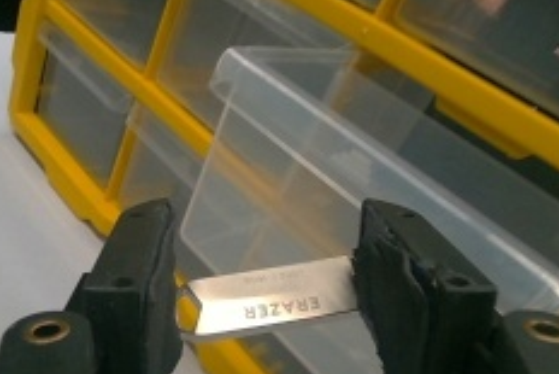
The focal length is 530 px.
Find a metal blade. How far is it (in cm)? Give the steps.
Location: (254, 300)
Edge pixels: (262, 271), (271, 329)
Size in the image = sqrt((271 - 262)^2 + (329 - 271)^2) = 59 px
Real size: about 1.0 cm
Depth = focal length * real size / size in the image = 530 * 1.0 / 59 = 9.0 cm
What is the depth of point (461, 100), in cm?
19.8
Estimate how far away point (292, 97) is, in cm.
15.3
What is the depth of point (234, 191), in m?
0.193
